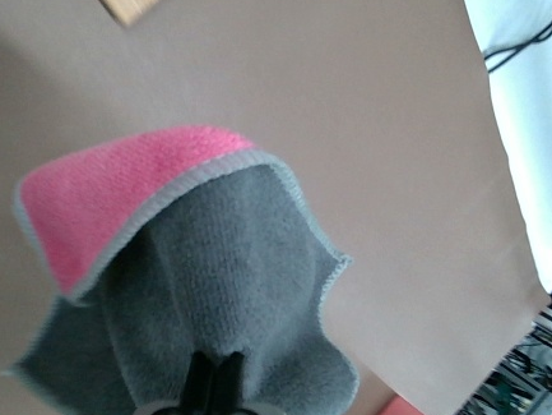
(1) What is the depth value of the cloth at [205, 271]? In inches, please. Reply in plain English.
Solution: Looking through the camera, the cloth at [205, 271] is about 5.7 inches away.
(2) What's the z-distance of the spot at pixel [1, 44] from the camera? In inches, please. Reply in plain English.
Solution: Relative to the camera, the spot at pixel [1, 44] sits at a depth of 14.1 inches.
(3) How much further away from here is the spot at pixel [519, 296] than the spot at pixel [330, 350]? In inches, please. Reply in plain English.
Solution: From the viewpoint, the spot at pixel [519, 296] is farther than the spot at pixel [330, 350] by approximately 34.1 inches.
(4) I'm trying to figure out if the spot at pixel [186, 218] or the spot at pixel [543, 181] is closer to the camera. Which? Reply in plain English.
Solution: Between the spot at pixel [543, 181] and the spot at pixel [186, 218], the nearer to the camera turns out to be the spot at pixel [186, 218].
